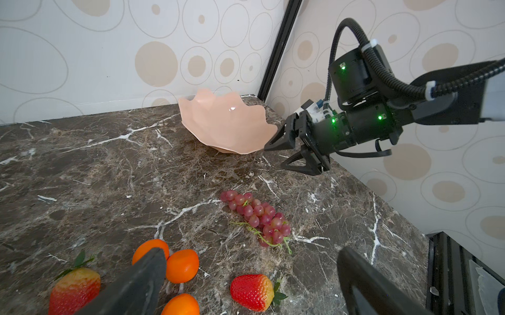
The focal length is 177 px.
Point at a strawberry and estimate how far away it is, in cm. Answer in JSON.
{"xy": [251, 291], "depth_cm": 23.7}
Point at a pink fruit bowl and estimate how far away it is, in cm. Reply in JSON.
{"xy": [226, 122], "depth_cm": 52.6}
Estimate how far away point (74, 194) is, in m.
0.278
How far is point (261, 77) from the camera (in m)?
0.732
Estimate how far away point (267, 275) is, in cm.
28.4
